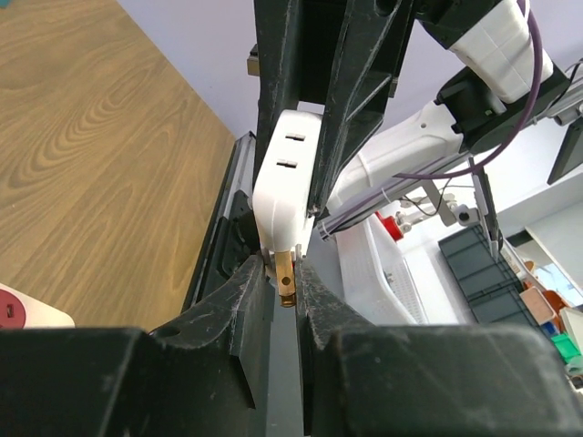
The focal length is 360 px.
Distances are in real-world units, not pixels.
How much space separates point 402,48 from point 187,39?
613 mm

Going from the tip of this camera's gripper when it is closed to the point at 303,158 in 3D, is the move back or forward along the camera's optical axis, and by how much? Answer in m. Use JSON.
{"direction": "back", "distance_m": 0.023}

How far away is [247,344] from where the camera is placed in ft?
0.214

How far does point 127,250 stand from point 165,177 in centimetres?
14.3

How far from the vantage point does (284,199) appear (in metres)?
0.118

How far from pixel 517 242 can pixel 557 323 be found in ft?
2.673

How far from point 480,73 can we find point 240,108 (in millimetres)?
508

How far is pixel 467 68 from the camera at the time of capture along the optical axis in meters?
0.434

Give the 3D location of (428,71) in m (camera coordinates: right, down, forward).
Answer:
(0.268, -0.304, 0.706)

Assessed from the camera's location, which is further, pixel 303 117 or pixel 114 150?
pixel 114 150

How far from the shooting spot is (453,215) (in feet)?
2.840

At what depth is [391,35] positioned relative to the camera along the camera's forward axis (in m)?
0.152

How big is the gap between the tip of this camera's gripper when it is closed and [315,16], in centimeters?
10.9

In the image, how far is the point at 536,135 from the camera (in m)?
2.658

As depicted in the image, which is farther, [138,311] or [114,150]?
[114,150]

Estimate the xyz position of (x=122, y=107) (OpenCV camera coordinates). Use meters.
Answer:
(-0.223, -0.150, 0.459)

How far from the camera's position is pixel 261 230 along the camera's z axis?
0.125m

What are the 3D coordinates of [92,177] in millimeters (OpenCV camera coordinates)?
(-206, -48, 361)

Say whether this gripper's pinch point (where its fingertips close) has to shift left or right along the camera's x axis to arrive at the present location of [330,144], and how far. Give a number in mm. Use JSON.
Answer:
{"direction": "right", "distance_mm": 19}

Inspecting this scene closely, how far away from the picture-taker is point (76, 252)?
304 mm

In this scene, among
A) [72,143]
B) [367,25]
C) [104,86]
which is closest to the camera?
[367,25]

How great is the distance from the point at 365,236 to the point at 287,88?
0.703 m

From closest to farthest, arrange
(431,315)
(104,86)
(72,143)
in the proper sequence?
(72,143) < (104,86) < (431,315)

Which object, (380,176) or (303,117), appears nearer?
(303,117)

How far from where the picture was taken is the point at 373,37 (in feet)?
0.421

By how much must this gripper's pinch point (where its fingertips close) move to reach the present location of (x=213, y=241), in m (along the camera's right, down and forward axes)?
(-0.103, 0.008, 0.334)

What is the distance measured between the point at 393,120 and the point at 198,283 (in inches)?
21.99
